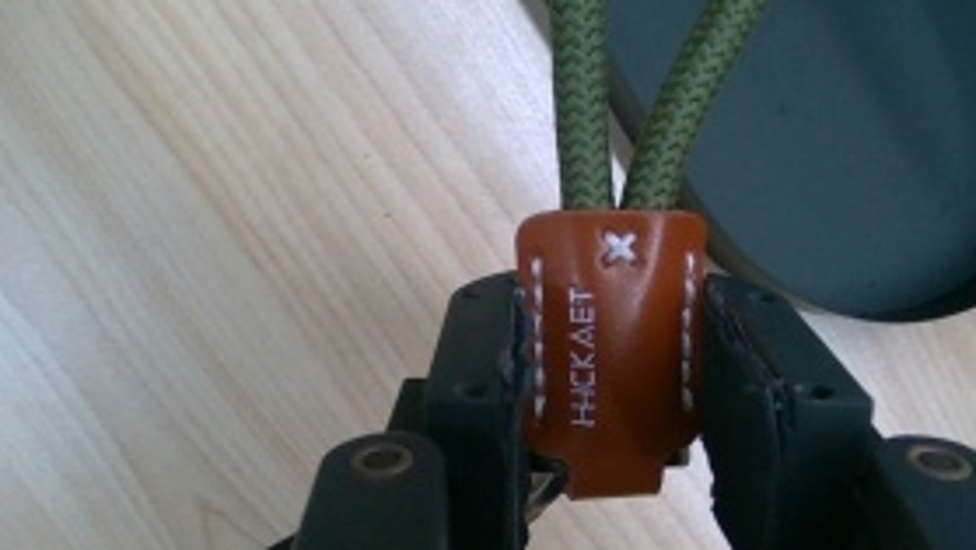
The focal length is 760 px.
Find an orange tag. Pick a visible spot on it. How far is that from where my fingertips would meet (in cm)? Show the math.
Where the fingertips would meet: at (608, 338), depth ≈ 11.2 cm
Orange tag: at (606, 260), depth ≈ 9.3 cm
Forward = object depth - fingertip depth = 9.3 - 11.2 = -1.9 cm
Right of the fingertips ≈ -0.2 cm
Down from the fingertips ≈ -1.1 cm
Straight-line distance = sqrt(forward^2 + right^2 + down^2) = sqrt((-1.9)^2 + (-0.2)^2 + (-1.1)^2) = 2.2 cm
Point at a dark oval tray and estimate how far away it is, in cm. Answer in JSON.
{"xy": [907, 155], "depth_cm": 26.0}
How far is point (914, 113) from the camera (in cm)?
26.1
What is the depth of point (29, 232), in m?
0.23
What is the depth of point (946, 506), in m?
0.06
